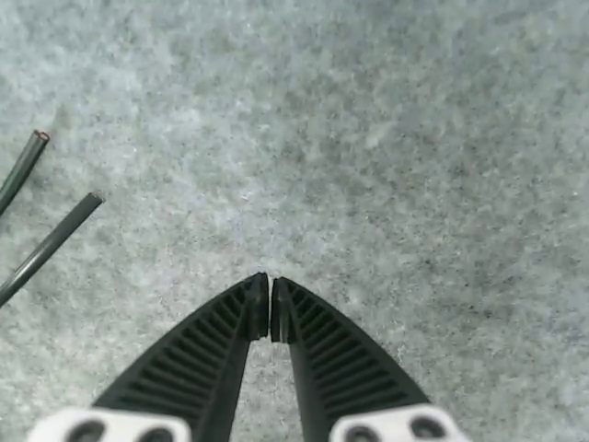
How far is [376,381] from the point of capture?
87 millimetres

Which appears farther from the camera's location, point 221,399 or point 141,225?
point 141,225

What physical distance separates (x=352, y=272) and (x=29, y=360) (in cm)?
13.6

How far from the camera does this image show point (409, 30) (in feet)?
0.444

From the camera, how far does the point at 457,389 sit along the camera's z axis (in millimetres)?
166

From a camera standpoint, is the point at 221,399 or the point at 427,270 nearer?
the point at 221,399

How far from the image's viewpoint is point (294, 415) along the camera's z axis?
6.80 inches

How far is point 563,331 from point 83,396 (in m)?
0.193

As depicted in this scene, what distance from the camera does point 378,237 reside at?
0.152m

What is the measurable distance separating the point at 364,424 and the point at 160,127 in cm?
11.5

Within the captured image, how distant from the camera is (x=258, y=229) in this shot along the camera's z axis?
0.154 meters

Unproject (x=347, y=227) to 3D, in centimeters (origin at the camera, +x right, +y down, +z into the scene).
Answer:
(2.1, 0.4, 15.2)

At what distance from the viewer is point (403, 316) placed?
0.160 m

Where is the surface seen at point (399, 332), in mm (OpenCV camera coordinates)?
(42, 44, 161)

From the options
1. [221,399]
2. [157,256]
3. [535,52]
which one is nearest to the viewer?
[221,399]

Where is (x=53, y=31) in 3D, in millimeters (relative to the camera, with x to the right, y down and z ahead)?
(-79, -62, 140)

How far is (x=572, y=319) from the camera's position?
15.7cm

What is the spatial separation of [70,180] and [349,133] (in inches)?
4.00

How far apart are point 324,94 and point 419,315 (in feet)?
0.292

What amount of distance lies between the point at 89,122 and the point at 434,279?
0.447 ft

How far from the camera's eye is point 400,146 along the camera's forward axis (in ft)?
0.473

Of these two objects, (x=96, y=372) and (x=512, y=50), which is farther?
(x=96, y=372)

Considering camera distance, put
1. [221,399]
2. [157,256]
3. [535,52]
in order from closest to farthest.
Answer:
1. [221,399]
2. [535,52]
3. [157,256]
